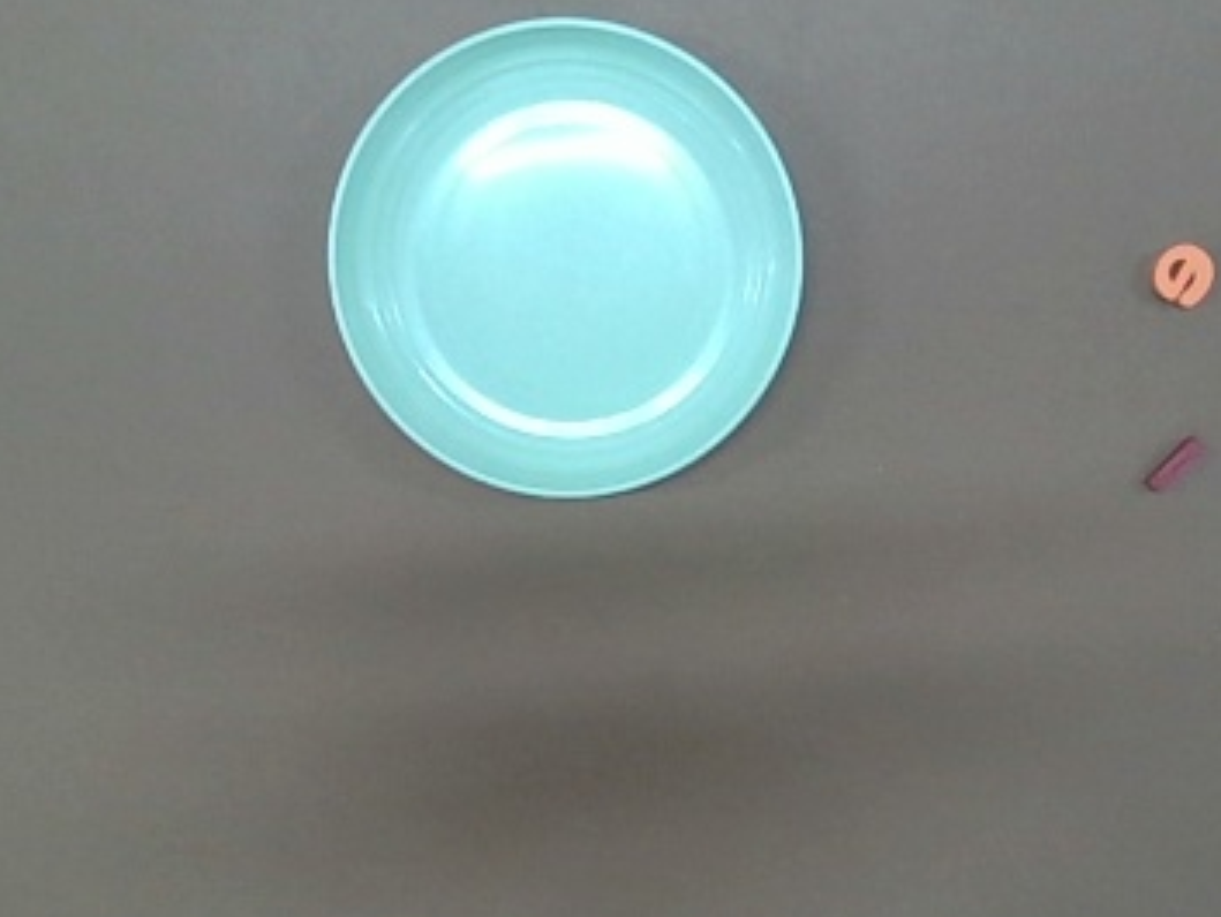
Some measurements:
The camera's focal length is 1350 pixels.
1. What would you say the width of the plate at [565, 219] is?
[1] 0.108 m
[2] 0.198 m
[2] 0.198 m
